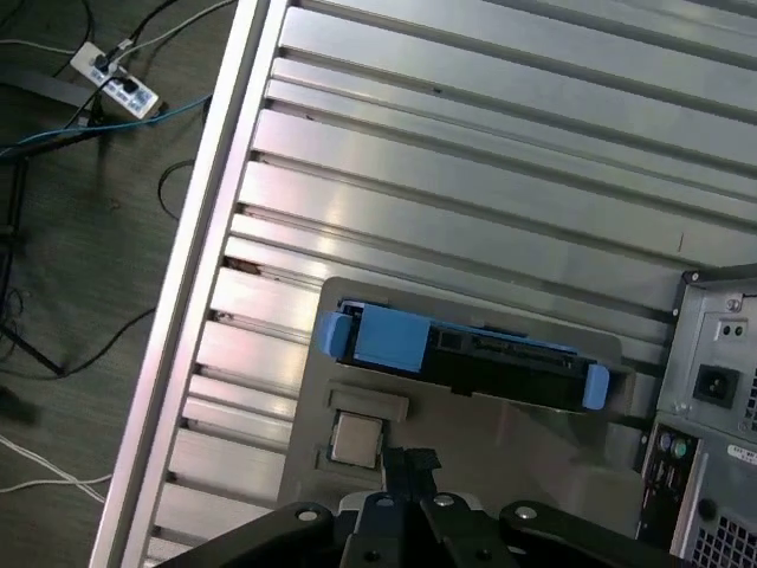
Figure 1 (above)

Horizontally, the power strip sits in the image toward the left.
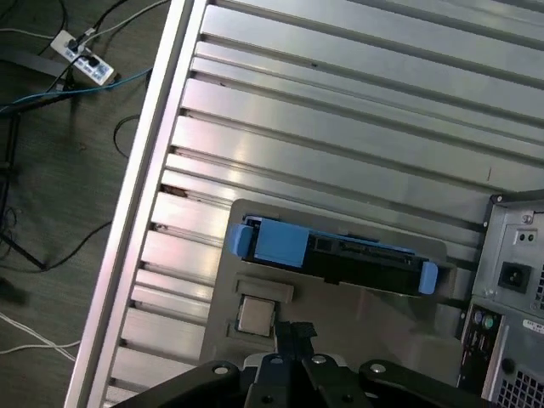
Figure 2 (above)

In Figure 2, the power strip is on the left.
